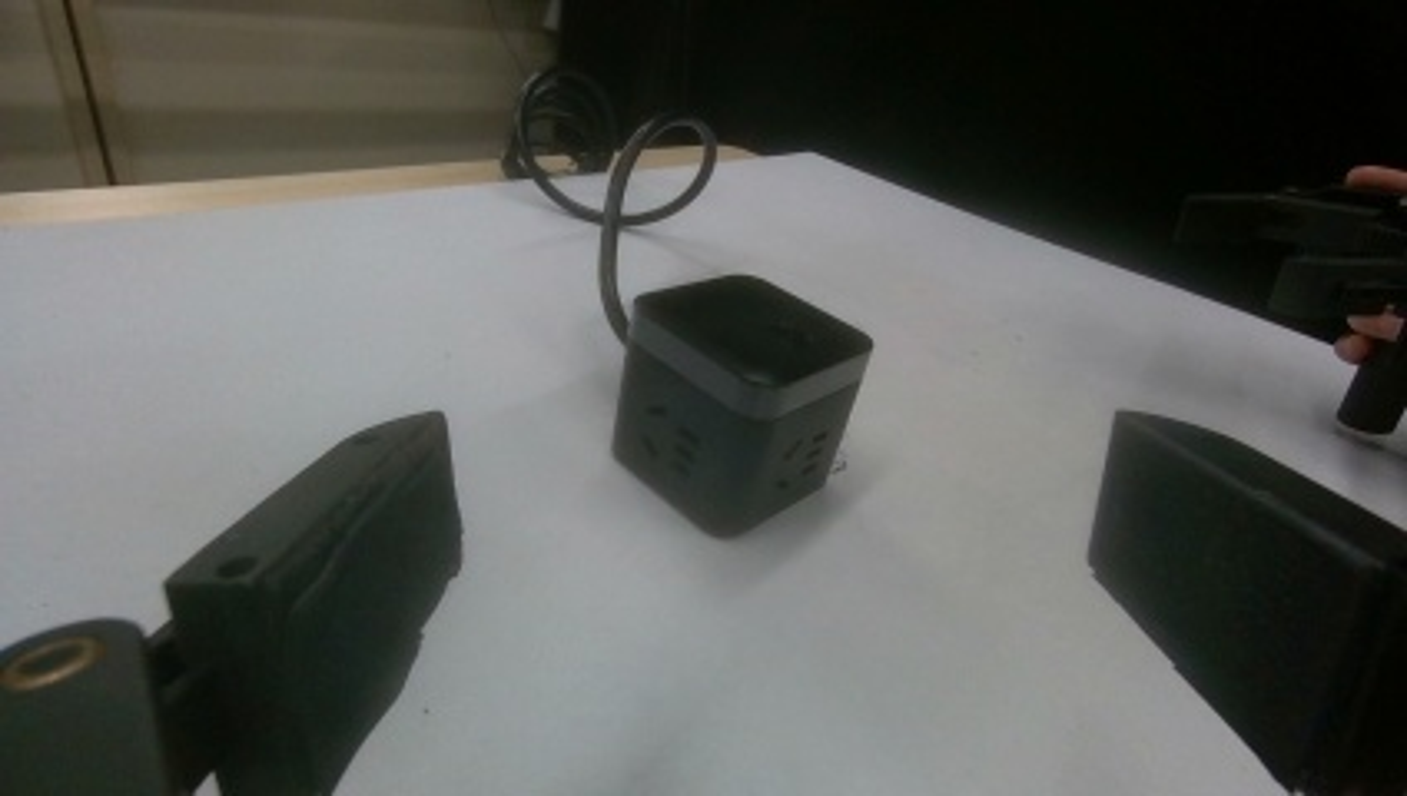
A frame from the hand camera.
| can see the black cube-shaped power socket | Yes. |
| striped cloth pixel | Striped cloth not visible. |
